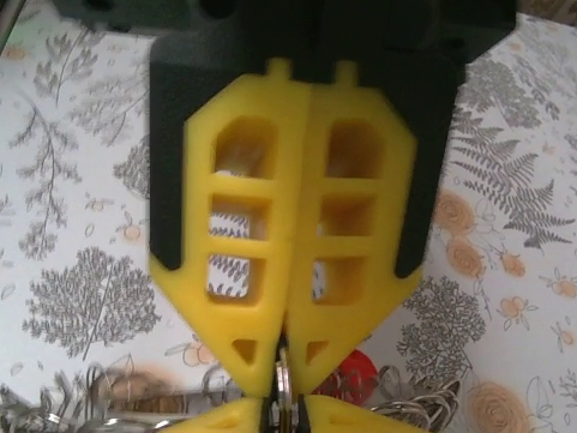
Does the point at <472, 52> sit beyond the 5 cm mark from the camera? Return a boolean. true
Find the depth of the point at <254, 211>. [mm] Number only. 89
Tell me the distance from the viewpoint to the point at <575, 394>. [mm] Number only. 280
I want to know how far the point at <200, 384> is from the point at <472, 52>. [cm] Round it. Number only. 18
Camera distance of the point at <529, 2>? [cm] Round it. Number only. 70
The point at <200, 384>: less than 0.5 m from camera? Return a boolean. true
